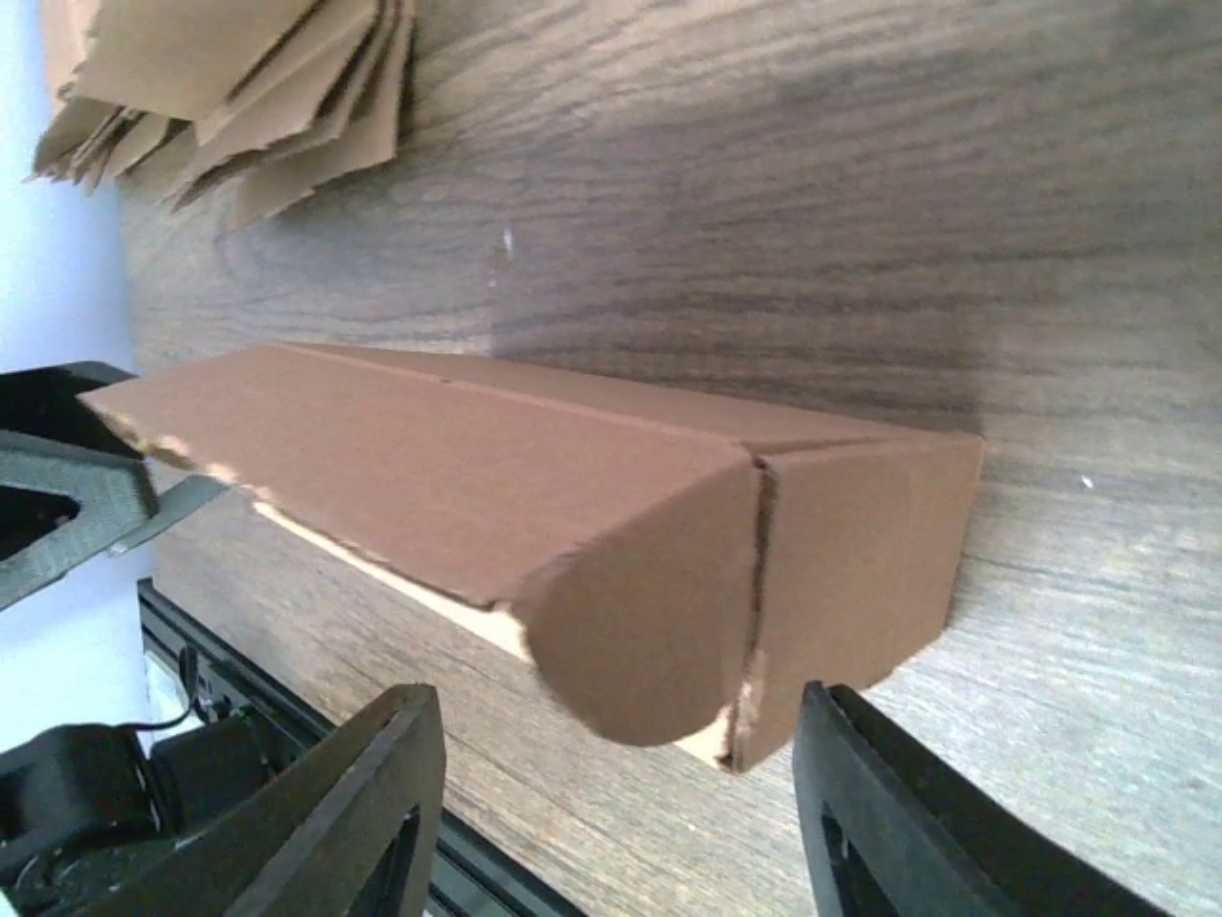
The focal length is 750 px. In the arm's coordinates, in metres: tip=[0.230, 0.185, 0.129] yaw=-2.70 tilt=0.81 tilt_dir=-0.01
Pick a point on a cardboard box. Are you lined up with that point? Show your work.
Cardboard box: at (690, 554)
Going straight down, the gripper lands at: (687, 694)
Offset right in the picture ~ 0.002 m
Offset up in the picture ~ 0.020 m
Picture right, in the arm's axes = (cos(yaw), sin(yaw)) = (cos(-2.70), sin(-2.70)) = (-0.904, -0.427)
Picture up, in the arm's axes = (-sin(yaw), cos(yaw)) = (0.427, -0.904)
Move = offset right * picture right + offset up * picture up = 0.002 * (-0.904, -0.427) + 0.020 * (0.427, -0.904) = (0.007, -0.019) m
Goal = tip + move = (0.230, 0.185) + (0.007, -0.019) = (0.237, 0.166) m
Distance to move = sqrt(0.007**2 + (-0.019)**2) = 0.02025 m
Lined up (within 0.02 m)? 0.02025 >= 0.02, so no
